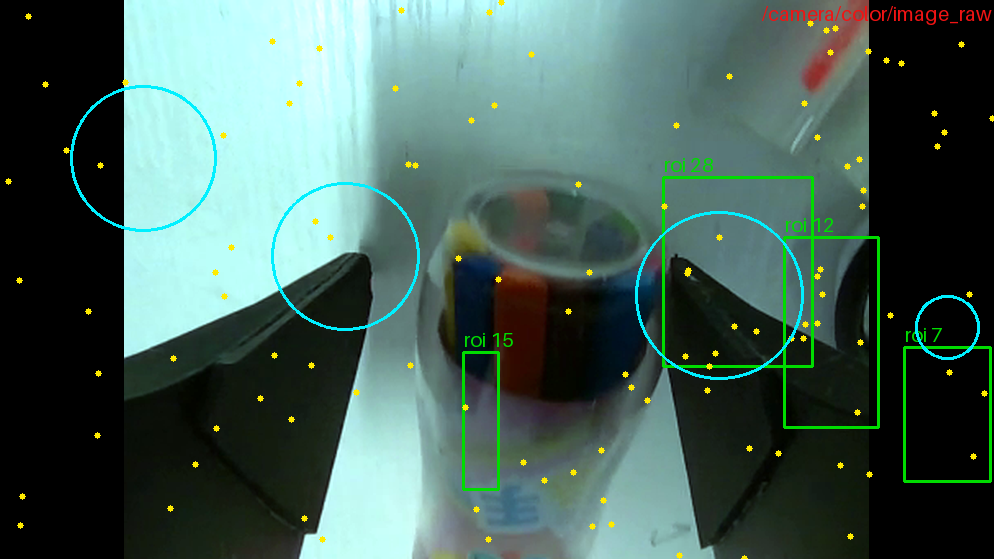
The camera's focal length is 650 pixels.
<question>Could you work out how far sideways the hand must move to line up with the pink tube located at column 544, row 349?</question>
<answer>Right: 0.7 centimetres.</answer>
